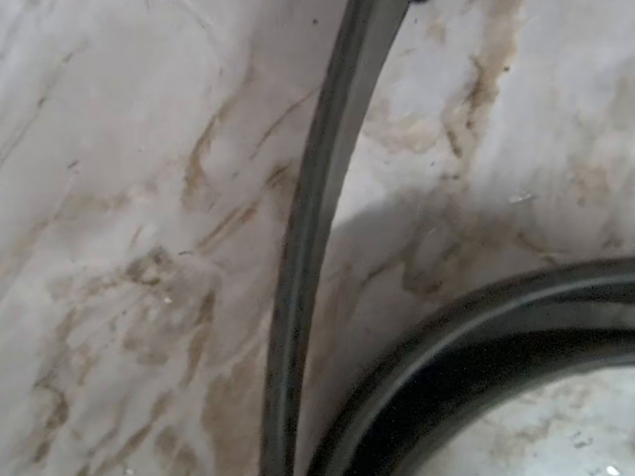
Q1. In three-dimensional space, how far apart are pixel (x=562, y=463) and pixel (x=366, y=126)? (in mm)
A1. I'd say 71 millimeters.

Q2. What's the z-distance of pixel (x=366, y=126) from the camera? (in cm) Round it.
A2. The depth is 10 centimeters.

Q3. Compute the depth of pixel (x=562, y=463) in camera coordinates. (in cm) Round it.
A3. Around 9 centimeters.

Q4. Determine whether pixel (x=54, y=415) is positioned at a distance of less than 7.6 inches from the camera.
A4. yes

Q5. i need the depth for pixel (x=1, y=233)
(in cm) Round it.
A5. 11 centimeters or so.

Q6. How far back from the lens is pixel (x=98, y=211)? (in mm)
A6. 107 millimeters, roughly.

